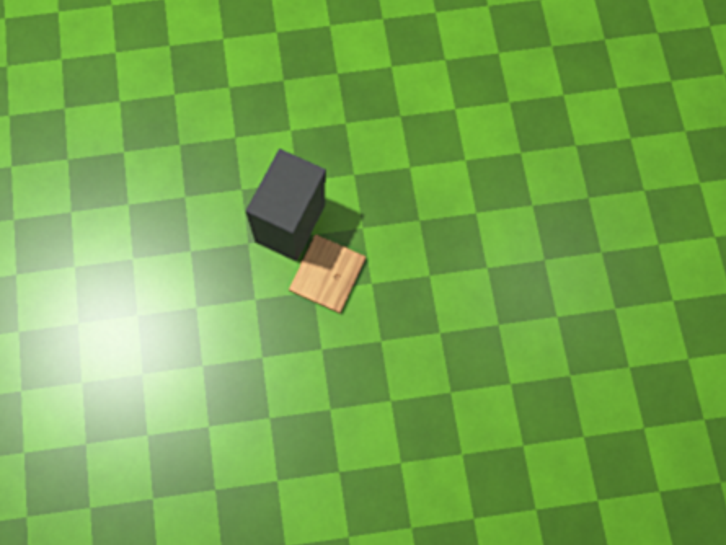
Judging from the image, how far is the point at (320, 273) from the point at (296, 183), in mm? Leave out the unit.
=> 104
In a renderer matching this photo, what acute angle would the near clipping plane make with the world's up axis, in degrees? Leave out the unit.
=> 75
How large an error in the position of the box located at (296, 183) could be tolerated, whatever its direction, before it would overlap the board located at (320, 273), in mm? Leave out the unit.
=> 5
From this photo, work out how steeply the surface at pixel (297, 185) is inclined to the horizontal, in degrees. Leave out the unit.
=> 0
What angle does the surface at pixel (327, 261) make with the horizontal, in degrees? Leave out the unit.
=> 0
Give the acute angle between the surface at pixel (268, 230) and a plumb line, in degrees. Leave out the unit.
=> 1
